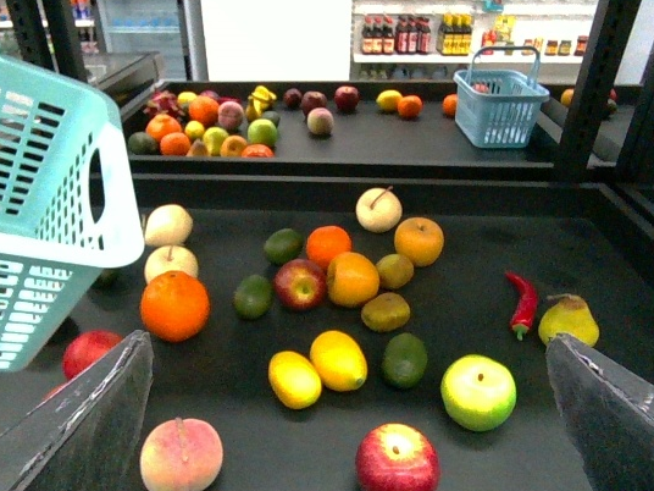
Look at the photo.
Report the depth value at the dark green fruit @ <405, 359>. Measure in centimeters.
62.2 centimetres or so.
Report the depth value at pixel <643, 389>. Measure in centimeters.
8.2 centimetres or so.
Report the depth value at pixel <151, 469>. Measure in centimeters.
47.8 centimetres or so.
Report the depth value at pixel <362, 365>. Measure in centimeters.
61.8 centimetres or so.
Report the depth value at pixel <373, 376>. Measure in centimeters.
65.0 centimetres or so.
